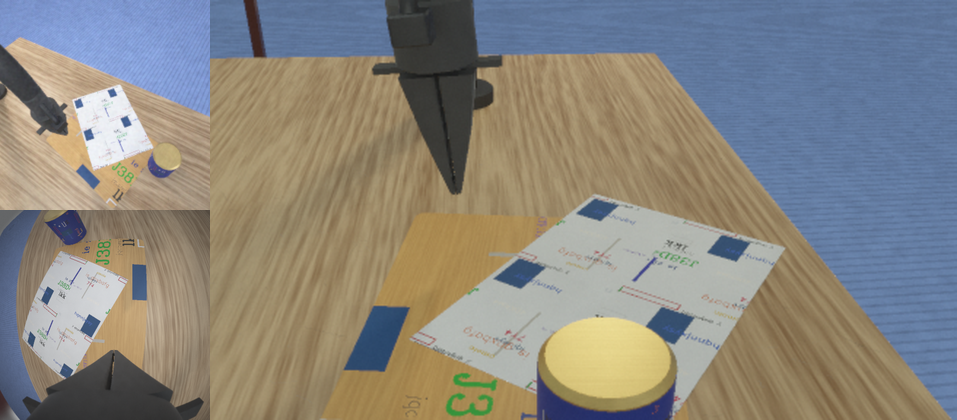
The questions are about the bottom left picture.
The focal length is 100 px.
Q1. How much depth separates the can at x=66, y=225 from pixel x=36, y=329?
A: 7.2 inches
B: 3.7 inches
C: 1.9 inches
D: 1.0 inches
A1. B

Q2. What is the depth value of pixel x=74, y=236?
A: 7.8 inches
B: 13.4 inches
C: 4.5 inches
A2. A

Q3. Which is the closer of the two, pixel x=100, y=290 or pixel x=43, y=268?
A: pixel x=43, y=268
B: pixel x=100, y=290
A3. B

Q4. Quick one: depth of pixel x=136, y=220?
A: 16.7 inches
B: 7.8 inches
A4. B

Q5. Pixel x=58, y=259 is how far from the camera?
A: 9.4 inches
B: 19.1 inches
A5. A

